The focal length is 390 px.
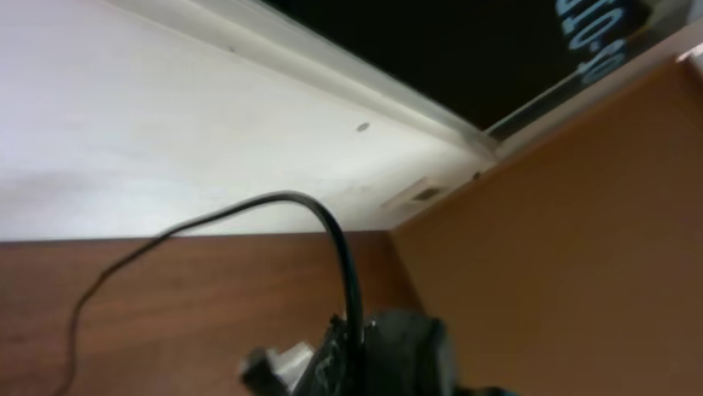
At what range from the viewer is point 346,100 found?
0.471 m

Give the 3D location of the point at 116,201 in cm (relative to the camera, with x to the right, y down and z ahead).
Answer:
(-28.5, 0.4, 47.9)

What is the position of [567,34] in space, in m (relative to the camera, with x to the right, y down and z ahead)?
(0.357, -0.270, 0.636)

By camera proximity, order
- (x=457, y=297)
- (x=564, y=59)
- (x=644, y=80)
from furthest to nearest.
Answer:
1. (x=457, y=297)
2. (x=644, y=80)
3. (x=564, y=59)

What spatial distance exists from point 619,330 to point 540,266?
7.77 inches

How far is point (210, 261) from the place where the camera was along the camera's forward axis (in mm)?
652

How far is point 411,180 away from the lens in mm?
821

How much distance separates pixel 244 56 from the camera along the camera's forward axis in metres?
0.352

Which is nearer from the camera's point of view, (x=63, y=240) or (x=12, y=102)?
(x=12, y=102)

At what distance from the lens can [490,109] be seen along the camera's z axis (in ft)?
2.584

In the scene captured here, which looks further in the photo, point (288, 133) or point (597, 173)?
point (597, 173)

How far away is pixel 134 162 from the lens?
0.427m

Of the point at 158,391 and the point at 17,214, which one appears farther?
the point at 158,391

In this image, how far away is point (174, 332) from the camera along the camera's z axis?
1.794ft

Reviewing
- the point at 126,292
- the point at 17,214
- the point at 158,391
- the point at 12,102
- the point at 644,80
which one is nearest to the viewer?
the point at 12,102

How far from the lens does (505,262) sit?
0.948 m

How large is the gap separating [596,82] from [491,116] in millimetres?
275

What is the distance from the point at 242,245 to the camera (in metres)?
0.722

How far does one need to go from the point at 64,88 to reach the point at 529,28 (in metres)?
0.587

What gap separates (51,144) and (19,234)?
0.588 ft

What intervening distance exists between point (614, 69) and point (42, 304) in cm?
108.2

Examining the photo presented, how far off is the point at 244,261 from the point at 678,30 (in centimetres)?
97.1

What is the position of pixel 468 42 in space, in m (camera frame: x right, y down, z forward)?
(0.167, -0.220, 0.554)
